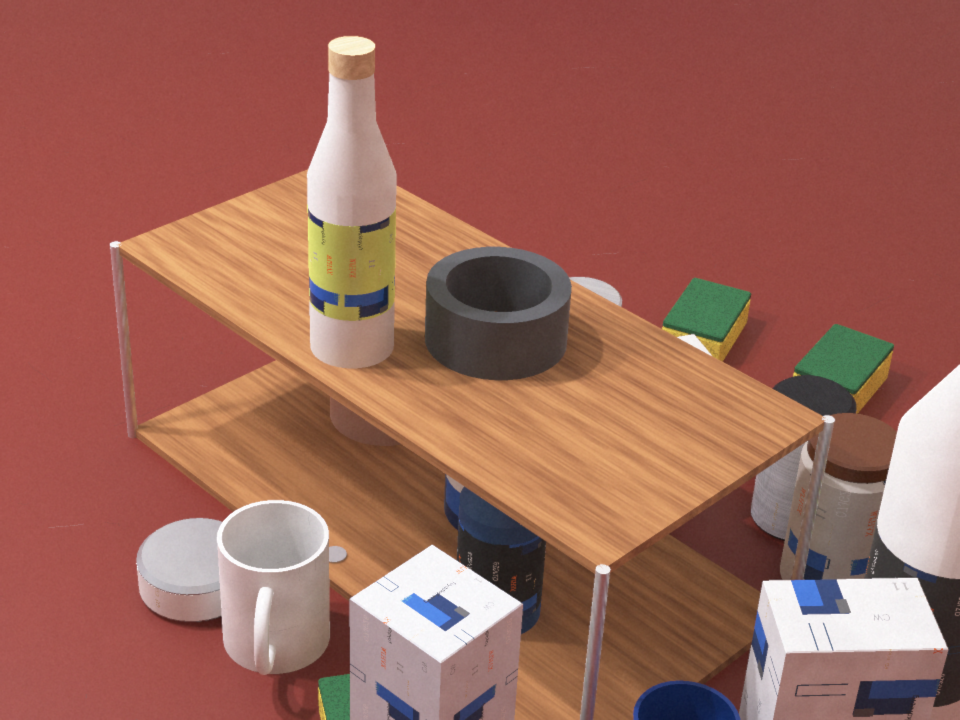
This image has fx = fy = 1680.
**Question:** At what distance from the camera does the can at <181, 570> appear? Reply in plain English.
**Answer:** It's 1223 mm away.

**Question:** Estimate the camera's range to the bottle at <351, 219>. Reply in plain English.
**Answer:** About 1114 mm.

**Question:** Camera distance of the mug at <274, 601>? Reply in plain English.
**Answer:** 1150 mm, roughly.

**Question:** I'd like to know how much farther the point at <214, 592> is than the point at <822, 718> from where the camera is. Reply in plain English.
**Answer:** Looks like 182 mm.

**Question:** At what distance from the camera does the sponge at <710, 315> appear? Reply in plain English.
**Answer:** It's roughly 1542 mm from the lens.

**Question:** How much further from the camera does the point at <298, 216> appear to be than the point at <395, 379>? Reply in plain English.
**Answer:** About 185 mm.

